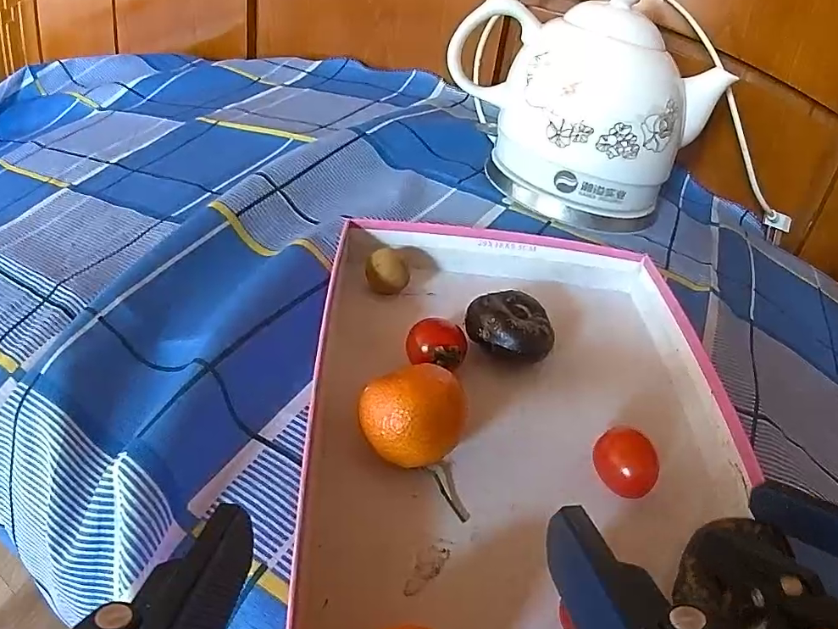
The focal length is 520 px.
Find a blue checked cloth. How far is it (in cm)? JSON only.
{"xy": [94, 274], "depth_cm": 27.8}
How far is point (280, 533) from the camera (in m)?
0.18
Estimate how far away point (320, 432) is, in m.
0.20
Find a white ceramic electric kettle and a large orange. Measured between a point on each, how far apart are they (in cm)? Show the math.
White ceramic electric kettle: at (597, 105), depth ≈ 31.0 cm
Large orange: at (413, 411), depth ≈ 18.4 cm
Gap across the image ≈ 24.1 cm
Depth gap = 31.0 − 18.4 = 12.6 cm
Total distance = √(gap across the image² + depth gap²) = √(24.1² + 12.6²) = 27.2 cm
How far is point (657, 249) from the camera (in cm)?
36.0
